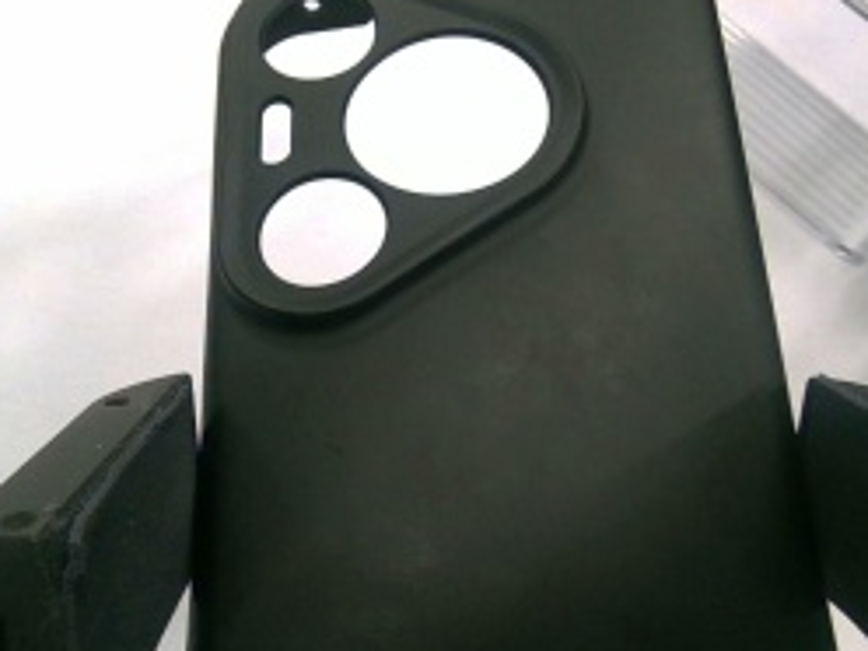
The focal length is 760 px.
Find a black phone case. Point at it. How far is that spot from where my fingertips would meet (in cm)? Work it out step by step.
Where the fingertips would meet: at (485, 453), depth ≈ 11.2 cm
Black phone case: at (512, 642), depth ≈ 7.8 cm
Ahead = object depth − fingertip depth = 7.8 − 11.2 = -3.4 cm
Right of the fingertips ≈ 0.0 cm
Down from the fingertips ≈ 1.8 cm
Total distance = √(ahead² + right² + down²) = √((-3.4)² + 0.0² + 1.8²) = 3.8 cm
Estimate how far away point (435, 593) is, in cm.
8.0
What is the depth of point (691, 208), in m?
0.09
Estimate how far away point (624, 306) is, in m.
0.09
